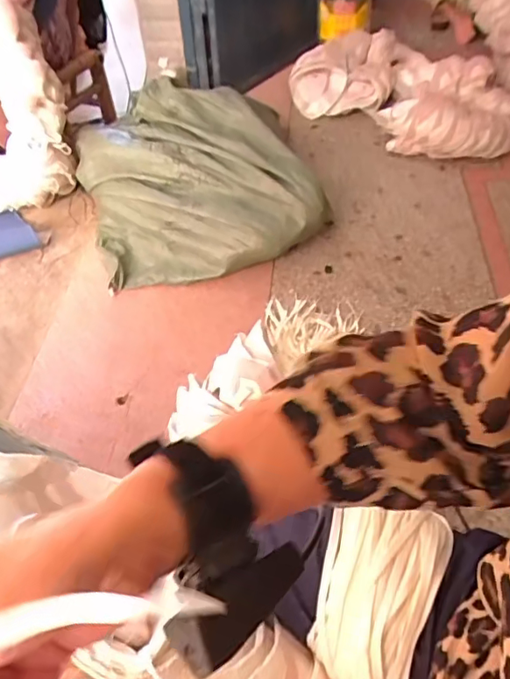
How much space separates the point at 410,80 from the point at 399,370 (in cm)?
199.0

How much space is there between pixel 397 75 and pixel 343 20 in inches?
12.65

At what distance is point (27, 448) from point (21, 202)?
982mm

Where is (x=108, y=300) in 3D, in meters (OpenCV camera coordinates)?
(-0.359, -0.096, 1.305)

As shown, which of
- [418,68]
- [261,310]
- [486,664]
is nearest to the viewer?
[486,664]

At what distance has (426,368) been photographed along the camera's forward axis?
28.1 cm

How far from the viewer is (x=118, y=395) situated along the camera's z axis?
1.120 metres

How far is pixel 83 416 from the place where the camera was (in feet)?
3.563

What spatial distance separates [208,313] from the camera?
1250 millimetres

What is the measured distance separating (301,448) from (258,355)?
70.0cm

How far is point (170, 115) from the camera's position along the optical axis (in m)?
1.411

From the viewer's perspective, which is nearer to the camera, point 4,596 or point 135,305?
point 4,596

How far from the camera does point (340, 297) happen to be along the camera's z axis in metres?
1.311

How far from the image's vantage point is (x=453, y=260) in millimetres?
1379

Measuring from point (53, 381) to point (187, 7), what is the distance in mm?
1261

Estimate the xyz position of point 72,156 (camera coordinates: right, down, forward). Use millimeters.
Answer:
(-505, -507, 1472)

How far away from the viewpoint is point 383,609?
1.411ft

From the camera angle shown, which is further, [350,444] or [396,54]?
[396,54]

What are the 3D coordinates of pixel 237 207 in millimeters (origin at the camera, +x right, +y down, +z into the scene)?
(-41, -318, 1286)

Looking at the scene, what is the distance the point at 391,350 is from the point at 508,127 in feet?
5.708

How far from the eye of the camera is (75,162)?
1.483 meters

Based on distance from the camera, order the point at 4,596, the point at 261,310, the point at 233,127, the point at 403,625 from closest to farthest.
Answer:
the point at 4,596
the point at 403,625
the point at 261,310
the point at 233,127

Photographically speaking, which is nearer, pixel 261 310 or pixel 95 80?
pixel 261 310
